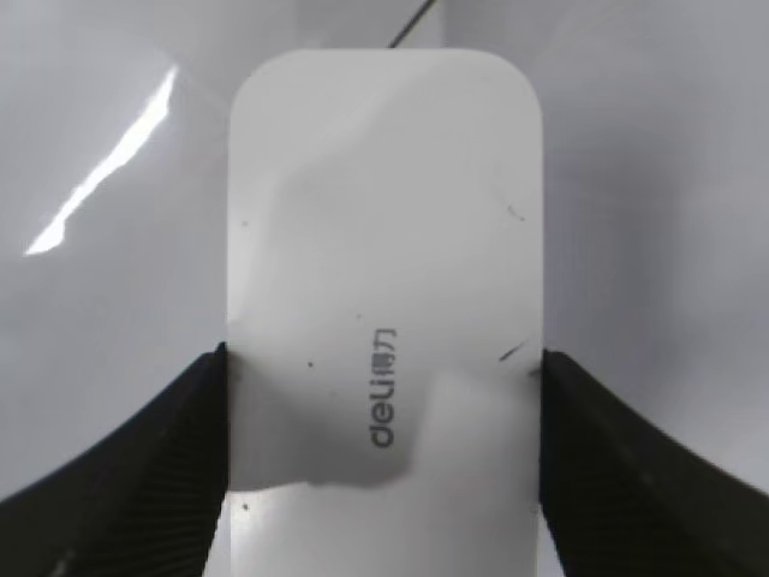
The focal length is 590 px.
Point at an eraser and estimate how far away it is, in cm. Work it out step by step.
Location: (381, 218)
Endpoints: (227, 313), (542, 313)
Size in the image = 542 - 227 = 315 px
True size ≈ 6.0 cm
Depth = focal length · true size / size in the image = 590 · 6.0 / 315 = 11.2 cm
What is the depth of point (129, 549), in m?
0.071
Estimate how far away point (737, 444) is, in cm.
21.0
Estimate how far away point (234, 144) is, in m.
0.114
